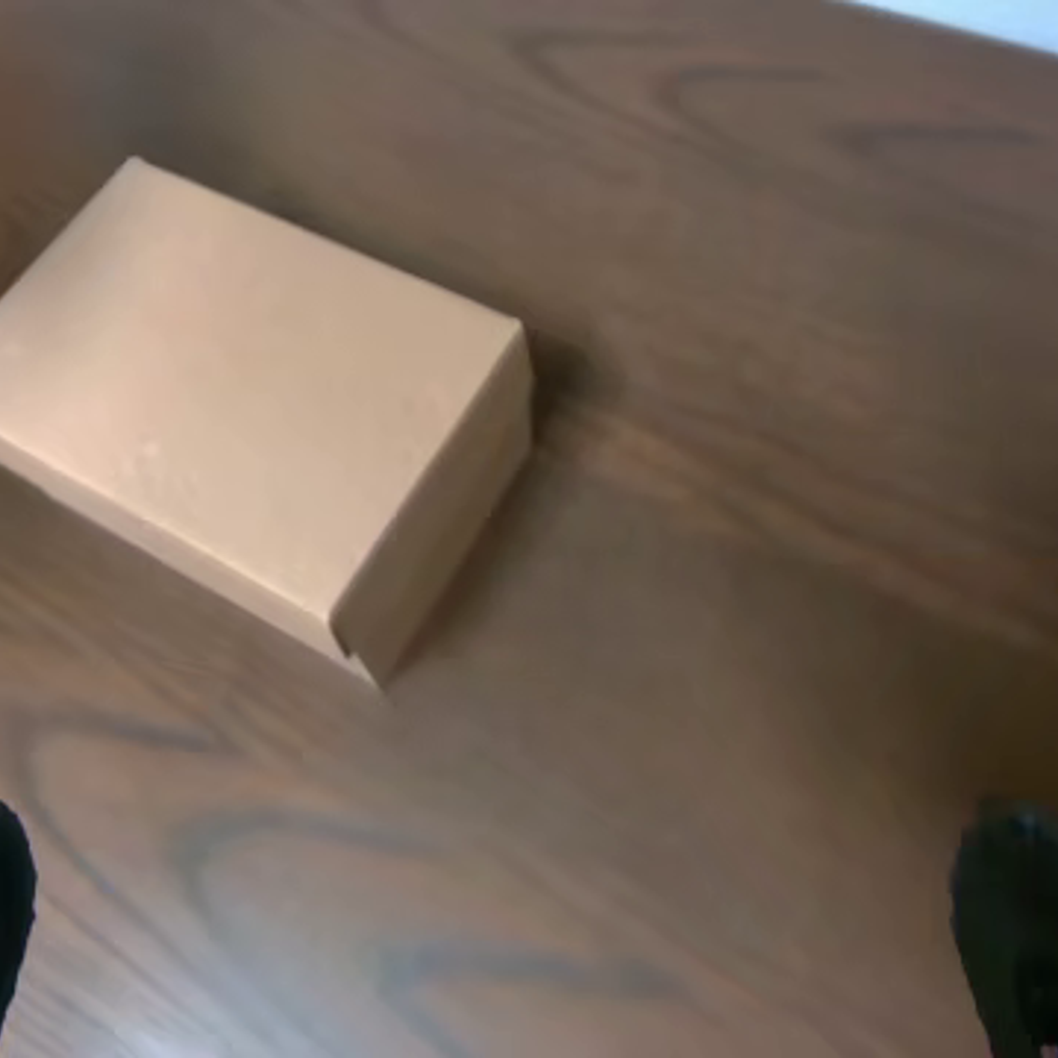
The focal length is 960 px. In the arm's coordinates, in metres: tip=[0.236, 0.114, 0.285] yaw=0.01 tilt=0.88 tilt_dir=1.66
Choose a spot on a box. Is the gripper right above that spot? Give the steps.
Box: at (260, 398)
Going straight down, the gripper lands at: (554, 959)
Gap right in the image: about -0.100 m
Gap up in the image: about 0.184 m
Image right, in the arm's axes = (cos(yaw), sin(yaw)) = (cos(0.01), sin(0.01)) = (1.000, 0.010)
Image up, in the arm's axes = (-sin(yaw), cos(yaw)) = (-0.010, 1.000)
Move = gap right * image right + gap up * image up = -0.100 * (1.000, 0.010) + 0.184 * (-0.010, 1.000) = (-0.102, 0.183) m
Target = tip + move = (0.236, 0.114) + (-0.102, 0.183) = (0.134, 0.297) m
Length of the move = sqrt((-0.102)^2 + 0.183^2) = 0.210 m
Lined up (within 0.02 m)? 0.210 >= 0.02, so no
